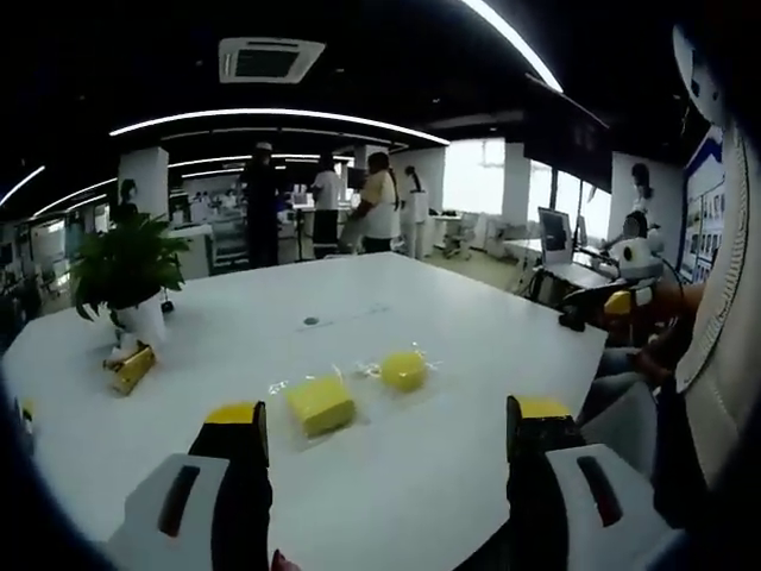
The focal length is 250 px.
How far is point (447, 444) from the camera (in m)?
0.299
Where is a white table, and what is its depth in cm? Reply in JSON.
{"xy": [392, 453], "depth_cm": 28.5}
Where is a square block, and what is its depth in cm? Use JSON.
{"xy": [319, 405], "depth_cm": 31.7}
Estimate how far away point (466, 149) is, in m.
5.132
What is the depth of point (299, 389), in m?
0.342
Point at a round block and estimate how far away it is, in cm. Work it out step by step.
Location: (406, 369)
Edges: (379, 371), (427, 371)
Size in pixels = 427 - 379 = 48 px
Real size ≈ 8.3 cm
Depth = focal length * real size / size in pixels = 250 * 8.3 / 48 = 43.2 cm
